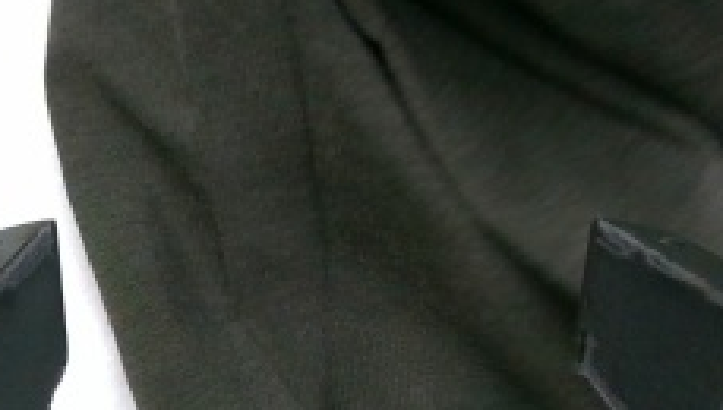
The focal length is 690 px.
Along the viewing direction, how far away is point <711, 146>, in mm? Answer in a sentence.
From the viewpoint of this photo, point <711, 146> is 172 mm away.

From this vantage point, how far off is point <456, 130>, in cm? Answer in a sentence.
Seen from the camera, point <456, 130> lies at a depth of 18 cm.

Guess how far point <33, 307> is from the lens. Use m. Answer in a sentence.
The distance from the camera to point <33, 307> is 0.08 m.

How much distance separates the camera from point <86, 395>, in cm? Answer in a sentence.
Point <86, 395> has a depth from the camera of 18 cm.

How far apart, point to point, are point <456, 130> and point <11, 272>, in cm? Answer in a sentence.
From point <456, 130> to point <11, 272> it is 12 cm.

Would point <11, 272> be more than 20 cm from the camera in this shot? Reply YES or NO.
NO.

